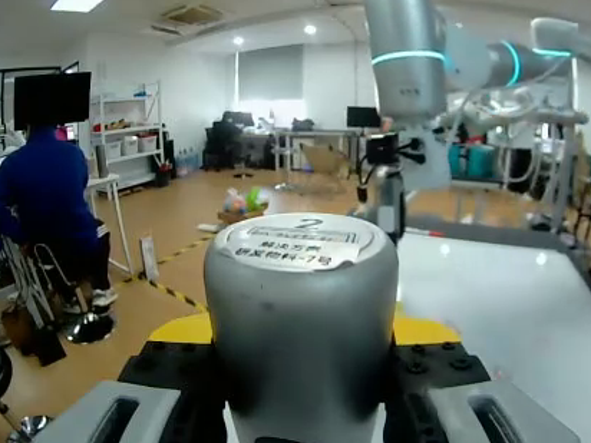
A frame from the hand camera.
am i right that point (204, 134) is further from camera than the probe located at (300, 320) yep
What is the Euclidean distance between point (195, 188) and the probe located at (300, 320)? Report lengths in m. ~4.58 m
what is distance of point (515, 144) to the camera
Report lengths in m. ~3.44 m
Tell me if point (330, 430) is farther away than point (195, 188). nope
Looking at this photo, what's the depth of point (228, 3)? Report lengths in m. ~3.15 m
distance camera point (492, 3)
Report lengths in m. ~2.44 m
